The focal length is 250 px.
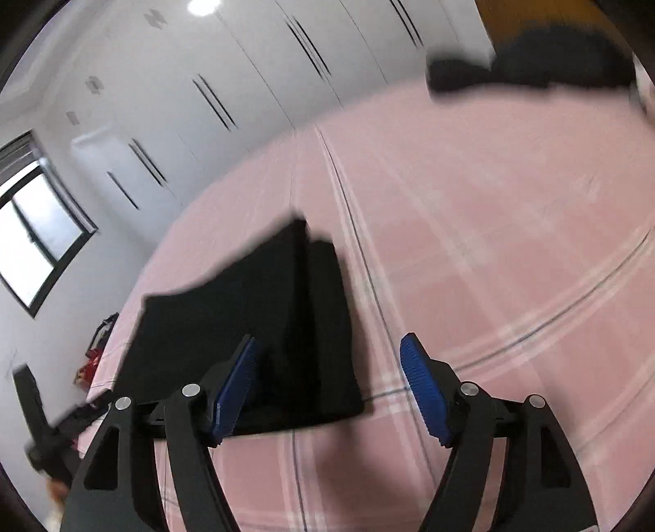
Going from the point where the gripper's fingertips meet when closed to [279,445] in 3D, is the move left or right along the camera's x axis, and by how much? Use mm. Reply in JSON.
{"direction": "left", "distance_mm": 42}

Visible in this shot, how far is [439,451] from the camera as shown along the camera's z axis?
0.116 m

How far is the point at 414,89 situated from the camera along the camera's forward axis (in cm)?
83.7

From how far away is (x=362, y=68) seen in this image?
52.99 inches

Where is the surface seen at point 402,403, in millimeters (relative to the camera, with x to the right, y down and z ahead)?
(48, 87, 151)

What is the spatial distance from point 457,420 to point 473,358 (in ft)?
0.328

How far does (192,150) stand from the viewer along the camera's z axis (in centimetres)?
157.9

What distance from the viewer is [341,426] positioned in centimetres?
15.6

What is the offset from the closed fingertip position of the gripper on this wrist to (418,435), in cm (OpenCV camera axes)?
(5.5, 6.6, 0.2)

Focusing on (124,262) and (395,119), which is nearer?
(395,119)

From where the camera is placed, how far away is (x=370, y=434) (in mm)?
144

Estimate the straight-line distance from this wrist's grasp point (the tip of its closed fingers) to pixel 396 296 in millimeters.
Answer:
104

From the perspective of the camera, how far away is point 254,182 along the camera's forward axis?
72.7 cm

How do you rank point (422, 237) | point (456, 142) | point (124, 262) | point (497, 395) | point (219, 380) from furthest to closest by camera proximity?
point (124, 262) → point (456, 142) → point (422, 237) → point (497, 395) → point (219, 380)

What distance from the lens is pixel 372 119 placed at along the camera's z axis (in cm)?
67.6

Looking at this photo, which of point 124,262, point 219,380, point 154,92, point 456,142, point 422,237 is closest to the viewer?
point 219,380

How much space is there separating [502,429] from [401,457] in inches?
3.45

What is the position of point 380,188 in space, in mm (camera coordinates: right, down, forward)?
(72, -127, 352)

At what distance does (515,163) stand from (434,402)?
0.343 m

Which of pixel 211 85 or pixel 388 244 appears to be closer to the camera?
pixel 388 244

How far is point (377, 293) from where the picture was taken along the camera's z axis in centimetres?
22.8

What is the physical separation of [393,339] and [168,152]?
2166 millimetres

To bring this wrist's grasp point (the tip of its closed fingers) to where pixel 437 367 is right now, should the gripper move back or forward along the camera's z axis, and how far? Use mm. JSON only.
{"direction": "back", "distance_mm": 40}

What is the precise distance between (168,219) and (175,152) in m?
0.641

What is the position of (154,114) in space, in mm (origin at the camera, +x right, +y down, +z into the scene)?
(-1370, -1241, 1292)

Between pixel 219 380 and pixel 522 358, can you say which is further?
pixel 522 358

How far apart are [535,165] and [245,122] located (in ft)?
6.053
